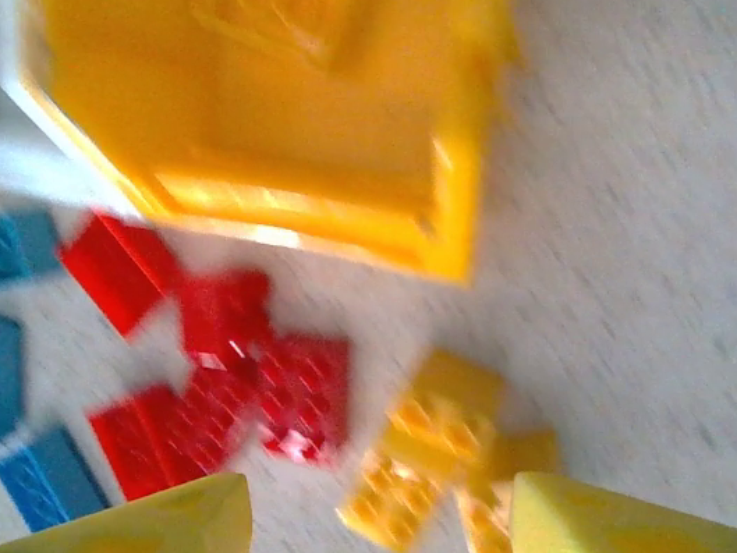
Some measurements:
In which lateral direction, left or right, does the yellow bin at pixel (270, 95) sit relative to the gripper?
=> Left
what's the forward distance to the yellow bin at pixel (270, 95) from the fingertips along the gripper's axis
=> About 14.5 cm
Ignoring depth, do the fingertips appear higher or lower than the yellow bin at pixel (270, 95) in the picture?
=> Lower
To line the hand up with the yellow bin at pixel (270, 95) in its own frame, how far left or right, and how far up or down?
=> Left by 3.9 cm and up by 5.0 cm
